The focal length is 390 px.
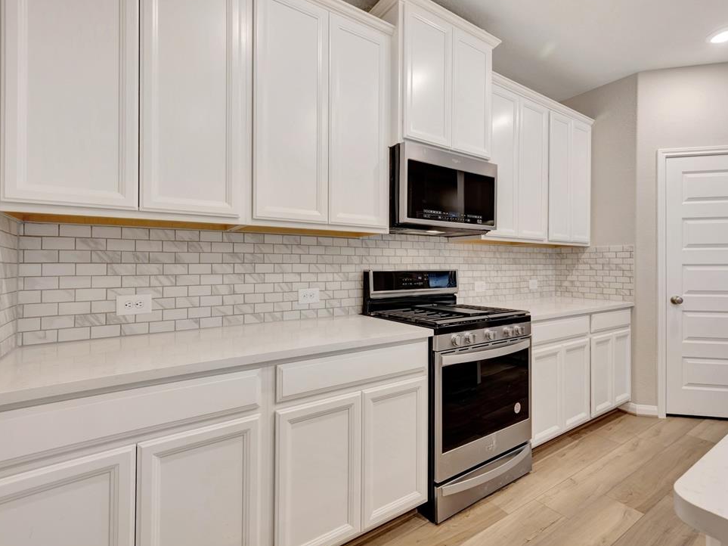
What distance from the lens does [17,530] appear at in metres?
1.06

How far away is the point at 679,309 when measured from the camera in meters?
3.10

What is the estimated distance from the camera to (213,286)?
1907 millimetres

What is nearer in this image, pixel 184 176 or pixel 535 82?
pixel 184 176

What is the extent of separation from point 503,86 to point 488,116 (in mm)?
444

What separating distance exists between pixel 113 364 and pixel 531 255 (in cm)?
326

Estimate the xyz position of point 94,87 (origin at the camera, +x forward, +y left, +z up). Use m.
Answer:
(1.36, 0.93, 0.64)

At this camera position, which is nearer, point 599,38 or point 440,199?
point 440,199

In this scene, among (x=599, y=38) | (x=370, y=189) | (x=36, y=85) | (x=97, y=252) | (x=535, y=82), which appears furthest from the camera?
(x=535, y=82)

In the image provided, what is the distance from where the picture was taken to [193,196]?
61.1 inches

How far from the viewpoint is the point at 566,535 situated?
1806 mm

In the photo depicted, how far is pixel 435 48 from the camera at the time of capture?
84.0 inches

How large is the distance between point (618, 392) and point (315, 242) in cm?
269

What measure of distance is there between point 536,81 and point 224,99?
2.79 metres

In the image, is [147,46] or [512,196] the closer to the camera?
[147,46]

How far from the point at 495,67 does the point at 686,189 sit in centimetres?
177

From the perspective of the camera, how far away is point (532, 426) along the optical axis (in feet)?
7.88

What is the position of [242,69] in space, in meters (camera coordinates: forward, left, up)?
(1.63, 0.51, 0.85)

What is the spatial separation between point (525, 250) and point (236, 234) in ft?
8.36

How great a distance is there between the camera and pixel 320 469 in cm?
155

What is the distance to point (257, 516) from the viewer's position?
55.7 inches

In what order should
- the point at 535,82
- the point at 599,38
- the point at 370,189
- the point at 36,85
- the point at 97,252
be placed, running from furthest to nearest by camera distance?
the point at 535,82
the point at 599,38
the point at 370,189
the point at 97,252
the point at 36,85

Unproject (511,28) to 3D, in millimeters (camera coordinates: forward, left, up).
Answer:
(2504, -952, 1579)
